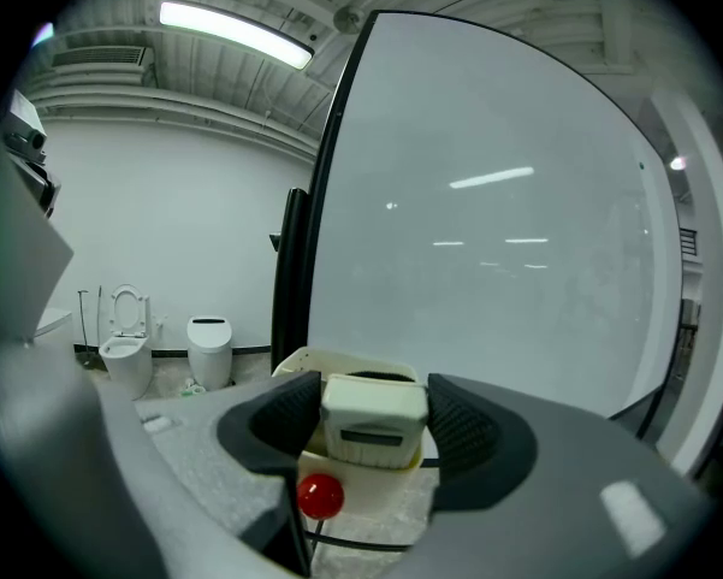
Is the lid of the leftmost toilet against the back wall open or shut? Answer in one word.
Open
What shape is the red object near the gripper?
Round, like a ball
Please tell me the depth of the whiteboard near x=492, y=217 as seen from the camera.
The camera is 6.0 inches from the whiteboard near x=492, y=217.
Please report the distance between the lens and the point at x=206, y=330.
Roughly 51.6 inches.
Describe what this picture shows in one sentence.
A fisheye view shows a gripper with dark fingers around a pale, brush-like object in front of a large whiteboard, with toilets standing along a white wall in the background.
